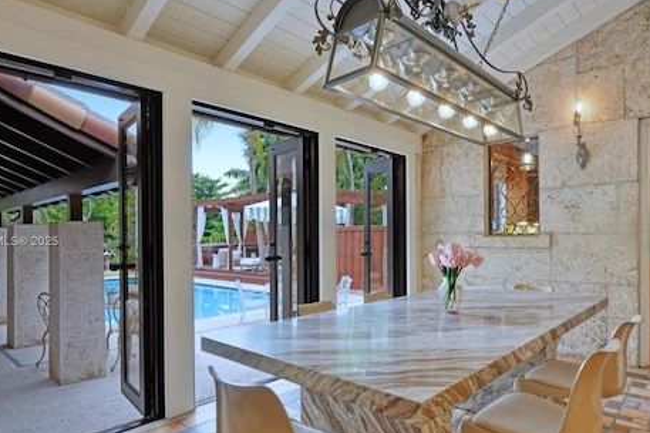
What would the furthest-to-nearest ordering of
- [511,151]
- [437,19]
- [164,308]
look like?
[511,151] > [164,308] > [437,19]

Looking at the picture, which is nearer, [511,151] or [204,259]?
[511,151]

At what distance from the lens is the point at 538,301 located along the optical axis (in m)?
2.58

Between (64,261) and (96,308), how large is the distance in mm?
495

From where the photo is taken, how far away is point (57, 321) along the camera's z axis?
3.63 m

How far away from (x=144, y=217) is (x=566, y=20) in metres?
4.08

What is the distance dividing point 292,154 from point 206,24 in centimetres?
140

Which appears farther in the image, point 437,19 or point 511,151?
point 511,151

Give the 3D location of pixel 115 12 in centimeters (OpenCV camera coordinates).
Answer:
(-127, -123, 266)

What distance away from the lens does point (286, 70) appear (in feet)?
11.9

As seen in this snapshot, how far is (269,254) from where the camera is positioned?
4.10 meters

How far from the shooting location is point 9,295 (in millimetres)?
4677

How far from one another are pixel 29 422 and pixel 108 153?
7.50 feet

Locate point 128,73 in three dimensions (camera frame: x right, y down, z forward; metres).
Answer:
(-1.22, -0.88, 2.70)

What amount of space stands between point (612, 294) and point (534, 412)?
113 inches

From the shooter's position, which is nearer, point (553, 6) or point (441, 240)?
point (553, 6)

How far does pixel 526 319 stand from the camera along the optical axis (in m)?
2.02

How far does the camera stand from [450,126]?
276 centimetres

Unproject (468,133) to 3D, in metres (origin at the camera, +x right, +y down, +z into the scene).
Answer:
(1.00, -0.57, 2.93)

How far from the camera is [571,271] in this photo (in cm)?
408

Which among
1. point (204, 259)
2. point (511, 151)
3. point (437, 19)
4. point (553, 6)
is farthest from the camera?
point (204, 259)

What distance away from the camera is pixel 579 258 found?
4.04 metres

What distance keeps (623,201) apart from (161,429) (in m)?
4.23
